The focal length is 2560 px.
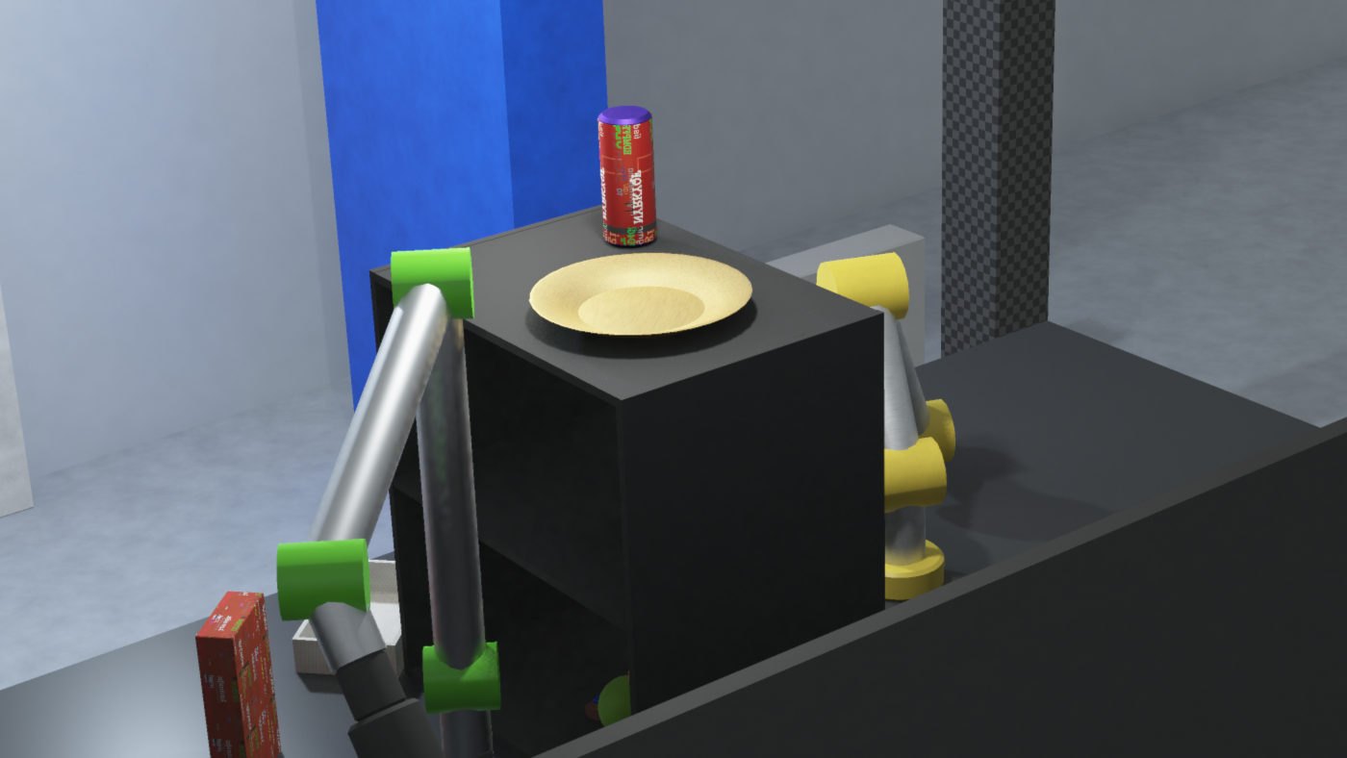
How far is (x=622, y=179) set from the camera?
2.520 meters

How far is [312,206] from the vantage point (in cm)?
499.9

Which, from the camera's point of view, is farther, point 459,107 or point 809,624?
point 459,107

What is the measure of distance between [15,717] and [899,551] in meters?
0.953

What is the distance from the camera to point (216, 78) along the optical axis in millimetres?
4782

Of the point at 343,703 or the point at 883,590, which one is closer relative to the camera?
the point at 883,590

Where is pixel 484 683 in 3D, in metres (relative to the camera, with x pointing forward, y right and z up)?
(2.346, -0.173, -0.279)

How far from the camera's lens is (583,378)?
225.6 cm

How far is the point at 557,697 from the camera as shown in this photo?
2627mm

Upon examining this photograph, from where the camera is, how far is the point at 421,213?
14.457 ft

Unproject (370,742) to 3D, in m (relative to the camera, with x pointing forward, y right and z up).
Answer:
(2.002, -0.236, -0.284)

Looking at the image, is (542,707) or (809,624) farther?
(542,707)

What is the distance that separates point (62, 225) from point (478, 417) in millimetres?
2239

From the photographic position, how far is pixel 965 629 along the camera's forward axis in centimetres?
192.7

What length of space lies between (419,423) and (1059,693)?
627mm

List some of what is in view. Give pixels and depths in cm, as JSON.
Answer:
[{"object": "can", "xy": [627, 176], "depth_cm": 251.9}, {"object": "plate", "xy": [641, 294], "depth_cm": 242.5}]

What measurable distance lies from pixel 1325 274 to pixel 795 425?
3412 millimetres

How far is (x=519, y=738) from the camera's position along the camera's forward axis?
255.8 cm
